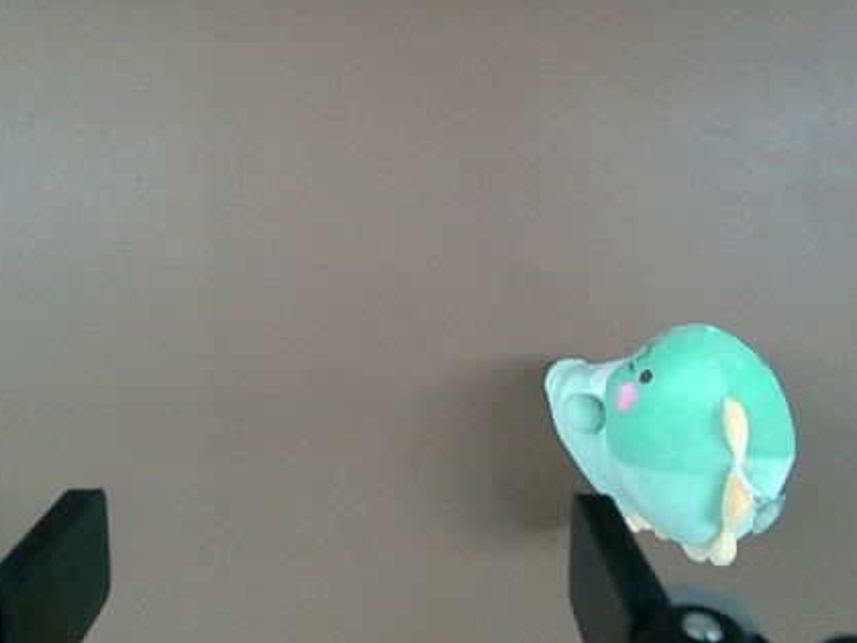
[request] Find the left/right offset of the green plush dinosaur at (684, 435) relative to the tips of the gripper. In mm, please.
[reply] Right by 167 mm
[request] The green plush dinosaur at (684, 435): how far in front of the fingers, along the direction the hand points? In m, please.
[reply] About 0.252 m
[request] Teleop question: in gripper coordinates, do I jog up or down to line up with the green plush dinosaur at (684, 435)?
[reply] Down
